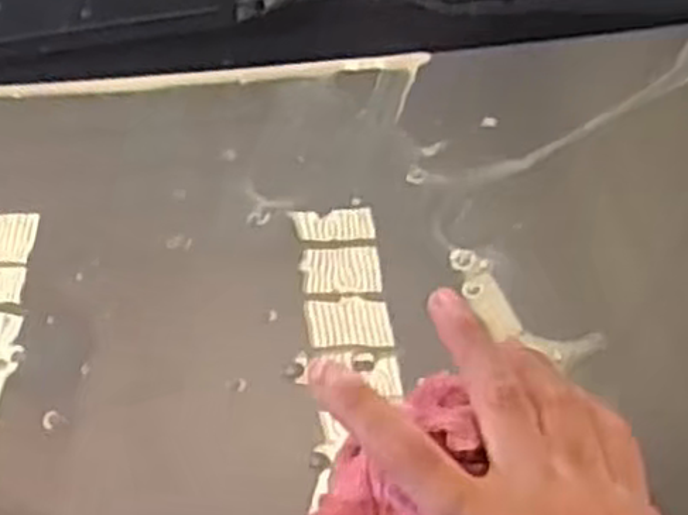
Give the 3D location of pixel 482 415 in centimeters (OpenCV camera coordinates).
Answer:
(5.2, 6.0, 40.1)

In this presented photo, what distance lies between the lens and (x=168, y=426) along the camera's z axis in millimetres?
478

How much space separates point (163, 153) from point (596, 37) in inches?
12.80

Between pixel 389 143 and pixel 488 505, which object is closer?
pixel 488 505

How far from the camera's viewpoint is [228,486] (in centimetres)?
45.7

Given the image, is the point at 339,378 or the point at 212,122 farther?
the point at 212,122

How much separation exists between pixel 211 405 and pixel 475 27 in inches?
15.61

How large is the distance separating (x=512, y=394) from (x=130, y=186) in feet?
0.920

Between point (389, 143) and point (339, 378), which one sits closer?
point (339, 378)

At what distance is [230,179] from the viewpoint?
597 mm

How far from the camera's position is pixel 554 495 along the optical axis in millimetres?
390

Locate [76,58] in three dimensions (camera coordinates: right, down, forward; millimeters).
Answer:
(-200, -150, 758)

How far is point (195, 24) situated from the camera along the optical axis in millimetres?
773

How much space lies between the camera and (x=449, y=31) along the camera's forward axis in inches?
30.11

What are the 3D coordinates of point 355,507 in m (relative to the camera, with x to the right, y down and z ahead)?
(0.004, 0.105, 0.437)

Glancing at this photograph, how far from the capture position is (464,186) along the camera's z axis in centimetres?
59.3

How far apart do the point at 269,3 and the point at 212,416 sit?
1.265ft

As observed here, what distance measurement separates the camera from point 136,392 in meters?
0.490

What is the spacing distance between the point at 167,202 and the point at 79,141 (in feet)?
0.253

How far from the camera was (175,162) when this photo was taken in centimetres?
60.5
